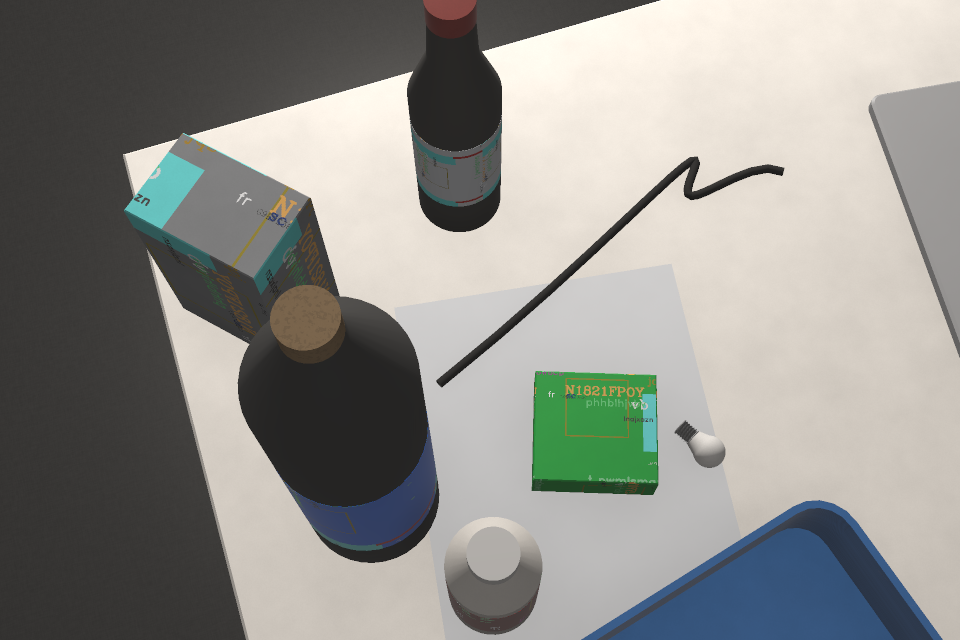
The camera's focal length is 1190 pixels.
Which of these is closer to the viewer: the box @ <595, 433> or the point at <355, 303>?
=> It looks like the point at <355, 303> is nearer.
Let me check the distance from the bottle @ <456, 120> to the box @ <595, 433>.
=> ~0.220 m
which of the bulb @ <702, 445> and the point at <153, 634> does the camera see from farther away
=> That would be the point at <153, 634>.
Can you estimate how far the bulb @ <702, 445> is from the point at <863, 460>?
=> Looks like 0.113 m.
